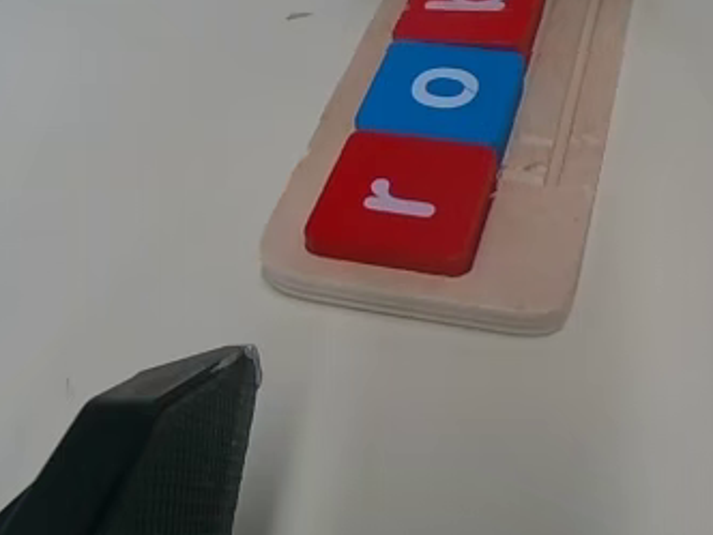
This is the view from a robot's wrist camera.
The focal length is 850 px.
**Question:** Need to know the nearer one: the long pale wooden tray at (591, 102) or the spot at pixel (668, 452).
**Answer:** The spot at pixel (668, 452).

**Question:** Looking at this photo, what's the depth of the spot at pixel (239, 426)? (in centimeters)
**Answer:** Maybe 10.4 cm.

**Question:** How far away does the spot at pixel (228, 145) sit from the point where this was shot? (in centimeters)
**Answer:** About 19.7 cm.

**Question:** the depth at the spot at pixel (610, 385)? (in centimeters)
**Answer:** It's roughly 14.3 cm from the lens.

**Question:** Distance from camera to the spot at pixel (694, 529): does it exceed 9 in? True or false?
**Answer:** False

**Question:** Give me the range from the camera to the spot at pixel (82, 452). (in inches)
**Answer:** Approximately 3.0 in.

